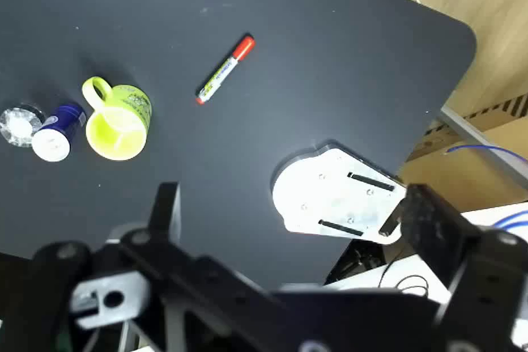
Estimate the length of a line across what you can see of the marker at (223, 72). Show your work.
Physical span ≈ 13.2 cm
Edges: (198, 102), (252, 38)
Span in pixels = √((252 - 198)² + (102 - 38)²) = 84 px
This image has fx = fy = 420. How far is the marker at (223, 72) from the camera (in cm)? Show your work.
Distance = focal length · physical span / span in pixels = 420 · 13.2 / 84 = 66.0 cm
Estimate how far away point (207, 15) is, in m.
0.625
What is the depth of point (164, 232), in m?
0.123
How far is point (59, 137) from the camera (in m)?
0.594
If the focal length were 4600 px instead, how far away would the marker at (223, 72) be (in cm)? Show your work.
Distance = focal length · physical span / span in pixels = 4600 · 13.2 / 84 = 722.9 cm
